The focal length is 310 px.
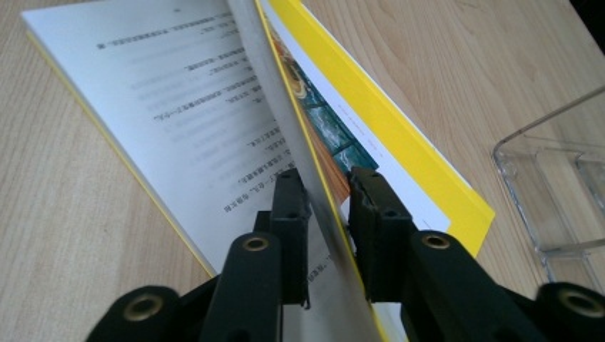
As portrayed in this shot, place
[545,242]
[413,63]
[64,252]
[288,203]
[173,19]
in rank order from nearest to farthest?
[288,203], [64,252], [173,19], [545,242], [413,63]

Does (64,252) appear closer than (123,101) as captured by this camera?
Yes

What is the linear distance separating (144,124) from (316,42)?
5.04 inches

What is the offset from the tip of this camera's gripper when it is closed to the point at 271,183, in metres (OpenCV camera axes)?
(-0.024, 0.000, 0.044)

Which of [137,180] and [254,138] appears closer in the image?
[137,180]

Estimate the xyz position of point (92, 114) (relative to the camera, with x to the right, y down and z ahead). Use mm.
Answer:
(-96, -26, 141)

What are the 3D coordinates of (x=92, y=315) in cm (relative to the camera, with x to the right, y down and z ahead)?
(-7.5, 5.2, 11.0)

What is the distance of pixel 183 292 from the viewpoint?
0.12 metres

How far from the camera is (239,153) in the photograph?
6.23 inches

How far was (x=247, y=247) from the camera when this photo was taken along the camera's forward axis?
0.07 meters

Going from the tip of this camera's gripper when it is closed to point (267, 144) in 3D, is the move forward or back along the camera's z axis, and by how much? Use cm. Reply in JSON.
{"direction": "forward", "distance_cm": 5.4}

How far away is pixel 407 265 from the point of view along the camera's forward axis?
0.07 m

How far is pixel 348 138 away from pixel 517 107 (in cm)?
18.8

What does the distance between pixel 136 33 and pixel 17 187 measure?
0.10 metres

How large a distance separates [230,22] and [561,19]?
1.481 feet

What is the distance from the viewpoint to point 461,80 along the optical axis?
26.0 cm

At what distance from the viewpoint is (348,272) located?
0.09m

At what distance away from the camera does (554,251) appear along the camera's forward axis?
203 mm

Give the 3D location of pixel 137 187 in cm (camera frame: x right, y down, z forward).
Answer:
(-7.2, 0.7, 13.5)

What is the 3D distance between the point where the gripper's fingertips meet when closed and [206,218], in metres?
0.06

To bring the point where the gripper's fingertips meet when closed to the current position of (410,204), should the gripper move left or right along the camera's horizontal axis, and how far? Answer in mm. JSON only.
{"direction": "right", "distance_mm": 55}

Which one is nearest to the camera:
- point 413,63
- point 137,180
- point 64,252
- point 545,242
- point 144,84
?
point 64,252

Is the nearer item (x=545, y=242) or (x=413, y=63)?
(x=545, y=242)

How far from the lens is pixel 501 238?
0.20 metres

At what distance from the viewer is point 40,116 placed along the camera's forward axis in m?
0.13

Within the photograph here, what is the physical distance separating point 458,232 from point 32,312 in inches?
8.03

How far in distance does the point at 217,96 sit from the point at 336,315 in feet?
0.41
